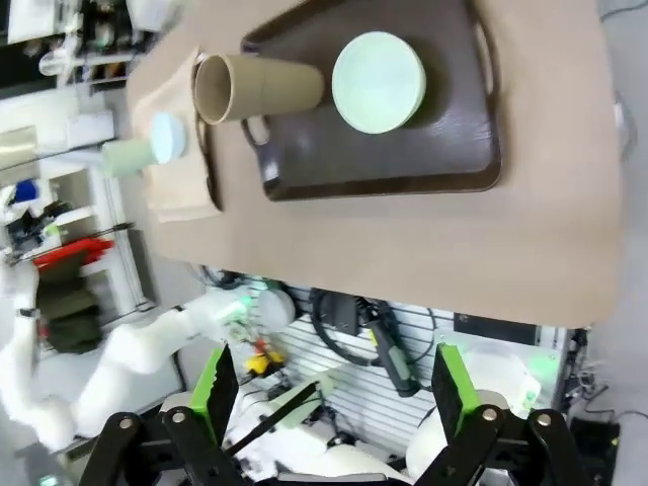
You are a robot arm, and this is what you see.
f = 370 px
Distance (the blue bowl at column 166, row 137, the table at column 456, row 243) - 645mm
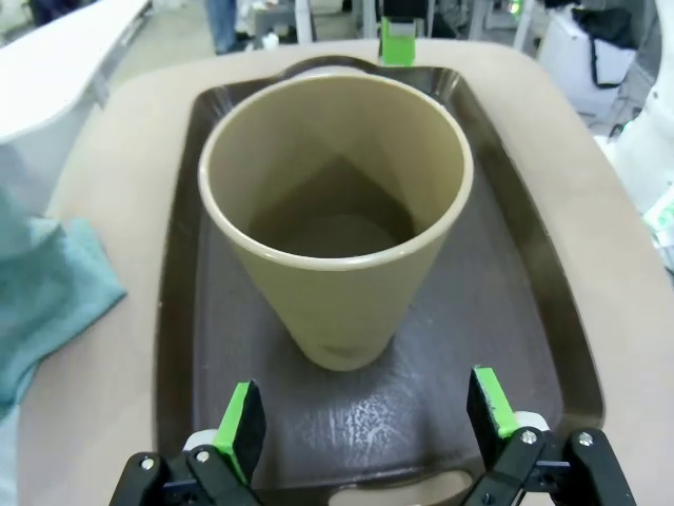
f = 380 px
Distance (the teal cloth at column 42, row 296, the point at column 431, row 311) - 304mm
